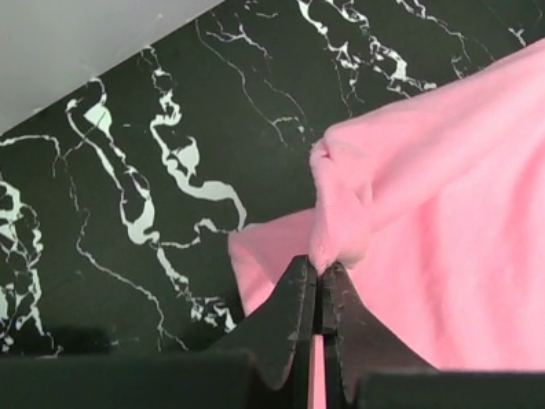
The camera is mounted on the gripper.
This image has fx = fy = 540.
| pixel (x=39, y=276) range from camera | 32 centimeters. |
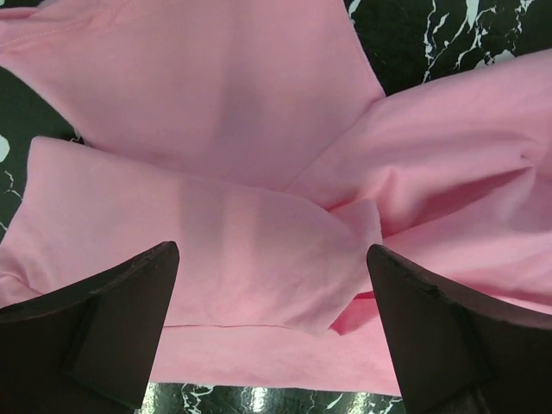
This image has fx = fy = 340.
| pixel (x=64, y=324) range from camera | 7 centimeters. |
